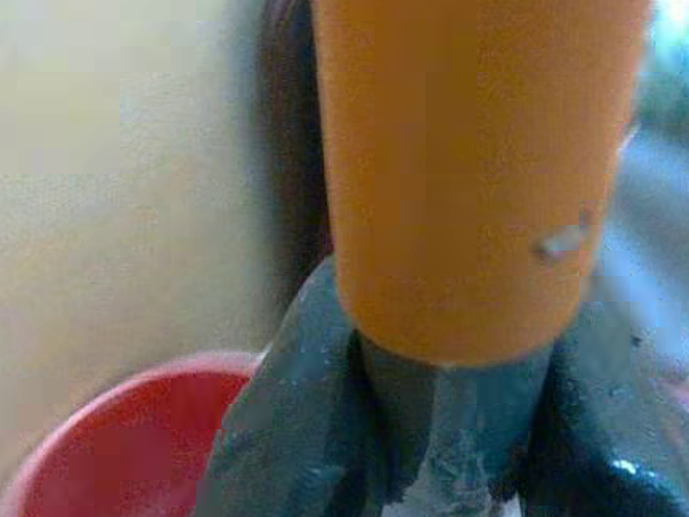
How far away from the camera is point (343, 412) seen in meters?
0.07

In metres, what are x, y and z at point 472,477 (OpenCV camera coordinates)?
(0.015, 0.025, 0.073)

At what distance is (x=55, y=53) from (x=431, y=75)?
18.51 inches

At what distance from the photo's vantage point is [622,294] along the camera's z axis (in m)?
0.60

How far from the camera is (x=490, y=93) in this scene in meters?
0.05

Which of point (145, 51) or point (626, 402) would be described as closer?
point (626, 402)

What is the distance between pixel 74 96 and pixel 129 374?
309mm

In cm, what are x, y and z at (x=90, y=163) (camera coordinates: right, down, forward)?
(-19.8, -7.5, 52.0)

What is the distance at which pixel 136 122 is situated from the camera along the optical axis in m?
0.54

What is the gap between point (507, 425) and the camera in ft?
0.22

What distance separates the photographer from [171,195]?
615 mm

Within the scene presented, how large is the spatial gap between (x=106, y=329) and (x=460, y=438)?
60.3 cm

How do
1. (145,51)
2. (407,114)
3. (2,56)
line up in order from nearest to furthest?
(407,114) → (2,56) → (145,51)

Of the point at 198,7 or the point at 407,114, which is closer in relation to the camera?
the point at 407,114

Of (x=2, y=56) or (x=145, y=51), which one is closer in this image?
(x=2, y=56)

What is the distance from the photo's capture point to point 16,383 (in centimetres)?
55.8

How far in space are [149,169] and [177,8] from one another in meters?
0.14

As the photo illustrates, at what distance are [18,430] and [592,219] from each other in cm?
62.3

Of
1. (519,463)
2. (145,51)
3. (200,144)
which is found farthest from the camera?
(200,144)

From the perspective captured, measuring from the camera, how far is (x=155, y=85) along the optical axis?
54.2 cm

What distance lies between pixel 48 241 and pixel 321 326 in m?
0.50

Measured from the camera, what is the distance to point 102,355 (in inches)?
24.92

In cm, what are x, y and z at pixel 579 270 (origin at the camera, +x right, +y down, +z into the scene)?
(2.2, 0.1, 5.9)
